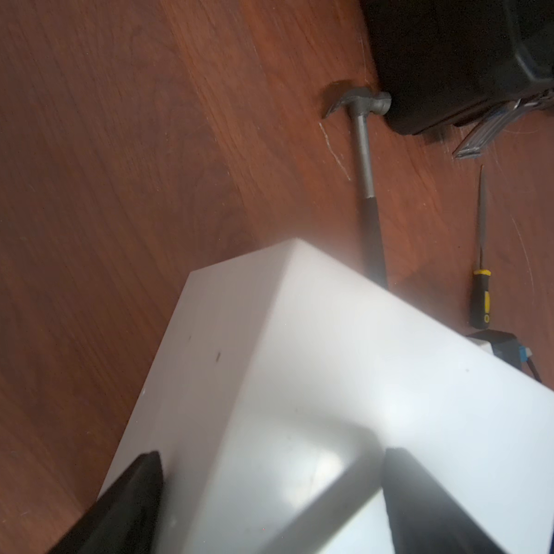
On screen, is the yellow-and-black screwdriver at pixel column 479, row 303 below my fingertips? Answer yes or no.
no

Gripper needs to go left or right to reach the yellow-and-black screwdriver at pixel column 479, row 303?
right

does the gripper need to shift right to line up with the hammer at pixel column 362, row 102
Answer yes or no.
yes

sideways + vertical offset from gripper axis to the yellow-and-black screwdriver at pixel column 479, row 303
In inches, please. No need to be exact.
9 inches right; 3 inches down

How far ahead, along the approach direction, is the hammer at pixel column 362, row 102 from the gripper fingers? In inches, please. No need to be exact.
approx. 9 inches

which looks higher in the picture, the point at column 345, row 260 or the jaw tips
the point at column 345, row 260

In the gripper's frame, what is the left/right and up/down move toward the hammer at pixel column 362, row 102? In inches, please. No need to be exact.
3 inches right; 4 inches up

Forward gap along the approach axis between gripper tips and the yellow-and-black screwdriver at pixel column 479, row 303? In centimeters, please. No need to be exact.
approx. 23 centimeters

